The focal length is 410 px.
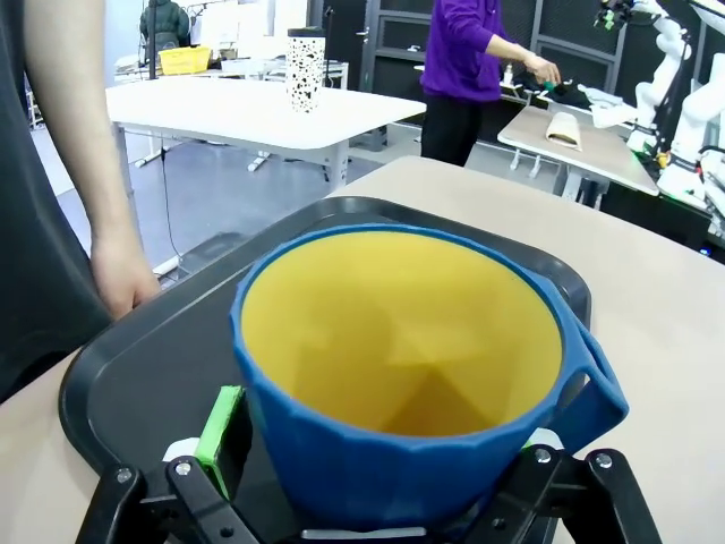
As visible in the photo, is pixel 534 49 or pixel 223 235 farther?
pixel 534 49

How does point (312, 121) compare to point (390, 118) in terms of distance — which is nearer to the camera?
point (312, 121)

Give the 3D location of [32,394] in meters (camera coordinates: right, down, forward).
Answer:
(-0.200, 0.070, 0.185)

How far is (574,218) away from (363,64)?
13.996ft

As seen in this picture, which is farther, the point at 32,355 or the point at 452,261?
the point at 32,355

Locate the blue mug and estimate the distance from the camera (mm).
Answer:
(402, 375), 142 mm

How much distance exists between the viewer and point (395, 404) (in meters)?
0.149

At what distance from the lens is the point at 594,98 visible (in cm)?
281.6

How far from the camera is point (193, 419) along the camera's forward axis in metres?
0.192

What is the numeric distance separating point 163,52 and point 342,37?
2.251 meters

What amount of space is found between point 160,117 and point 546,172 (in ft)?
10.503

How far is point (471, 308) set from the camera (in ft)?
0.396

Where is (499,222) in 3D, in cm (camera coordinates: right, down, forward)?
(15.1, -6.2, 43.1)

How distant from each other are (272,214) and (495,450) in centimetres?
234.3

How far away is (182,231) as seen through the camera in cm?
205.1

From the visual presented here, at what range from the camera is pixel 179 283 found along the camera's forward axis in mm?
273

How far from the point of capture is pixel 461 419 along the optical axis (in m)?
0.131

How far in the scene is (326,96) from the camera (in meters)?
1.013
